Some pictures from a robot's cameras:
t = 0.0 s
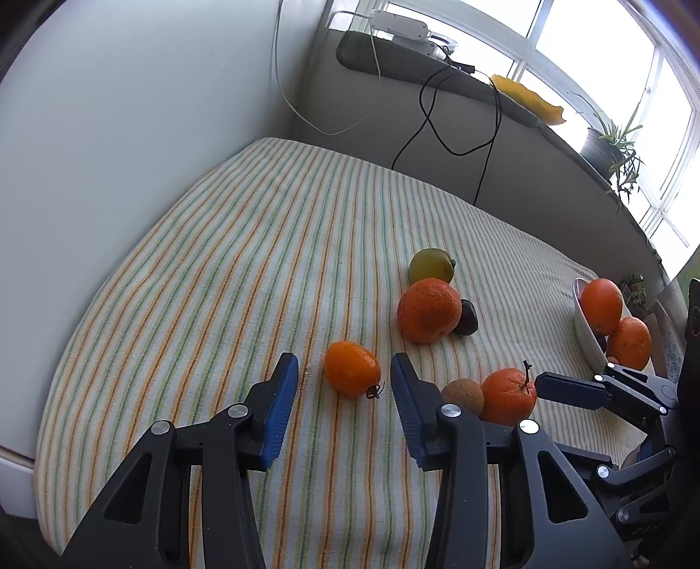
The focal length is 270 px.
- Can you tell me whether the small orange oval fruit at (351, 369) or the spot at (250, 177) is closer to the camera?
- The small orange oval fruit at (351, 369)
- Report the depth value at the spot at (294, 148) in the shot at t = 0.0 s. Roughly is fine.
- Roughly 29 cm
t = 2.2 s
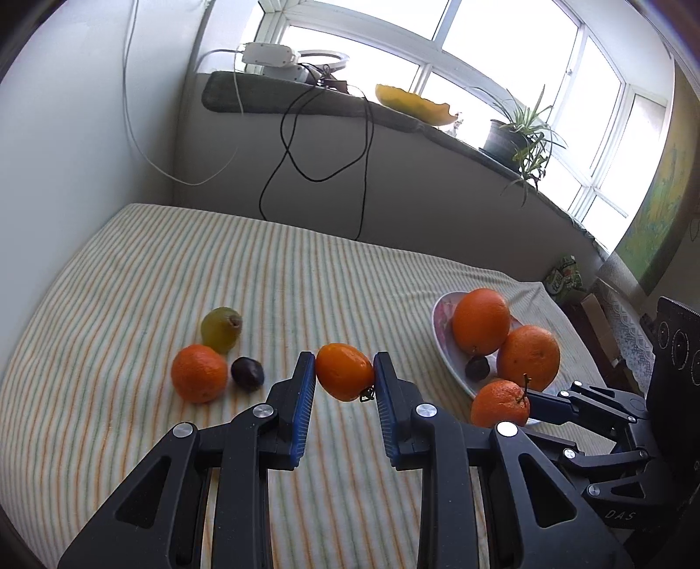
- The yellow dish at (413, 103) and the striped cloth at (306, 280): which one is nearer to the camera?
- The striped cloth
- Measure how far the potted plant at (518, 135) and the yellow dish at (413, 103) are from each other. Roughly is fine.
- Roughly 27 cm
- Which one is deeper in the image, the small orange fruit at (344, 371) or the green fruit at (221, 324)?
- The green fruit
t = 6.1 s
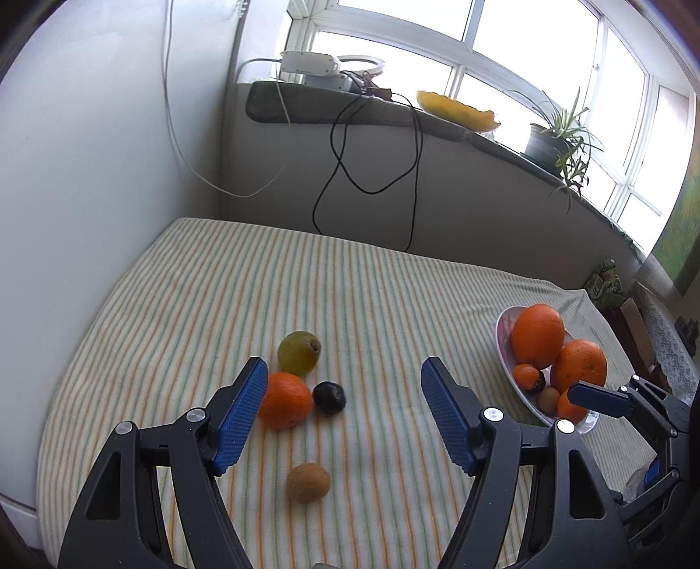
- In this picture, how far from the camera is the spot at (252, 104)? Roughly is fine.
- Roughly 38 cm
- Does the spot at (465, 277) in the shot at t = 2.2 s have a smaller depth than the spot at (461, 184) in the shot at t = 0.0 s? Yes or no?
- Yes
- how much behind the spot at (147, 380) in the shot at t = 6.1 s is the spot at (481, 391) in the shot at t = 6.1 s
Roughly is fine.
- Roughly 6 cm
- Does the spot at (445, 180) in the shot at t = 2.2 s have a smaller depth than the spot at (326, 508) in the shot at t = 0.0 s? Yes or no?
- No
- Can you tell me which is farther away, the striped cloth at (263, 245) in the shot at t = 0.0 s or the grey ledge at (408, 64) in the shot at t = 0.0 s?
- The grey ledge
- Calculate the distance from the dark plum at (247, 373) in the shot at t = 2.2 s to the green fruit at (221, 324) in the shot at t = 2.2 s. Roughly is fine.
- Roughly 4 cm
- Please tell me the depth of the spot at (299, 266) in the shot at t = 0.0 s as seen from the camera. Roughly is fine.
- Roughly 17 cm
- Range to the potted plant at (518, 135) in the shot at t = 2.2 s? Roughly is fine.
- Roughly 46 cm
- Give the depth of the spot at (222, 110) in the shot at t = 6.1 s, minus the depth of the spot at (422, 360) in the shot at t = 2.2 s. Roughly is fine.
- 14 cm
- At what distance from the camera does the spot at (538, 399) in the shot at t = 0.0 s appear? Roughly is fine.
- Roughly 15 cm
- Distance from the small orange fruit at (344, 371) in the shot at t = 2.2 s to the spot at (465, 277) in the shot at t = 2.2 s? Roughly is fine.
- Roughly 36 cm
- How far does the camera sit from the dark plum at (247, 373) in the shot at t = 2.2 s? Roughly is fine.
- Roughly 17 cm
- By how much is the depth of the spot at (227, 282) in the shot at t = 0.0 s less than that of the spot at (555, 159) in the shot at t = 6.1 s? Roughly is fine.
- 30 cm
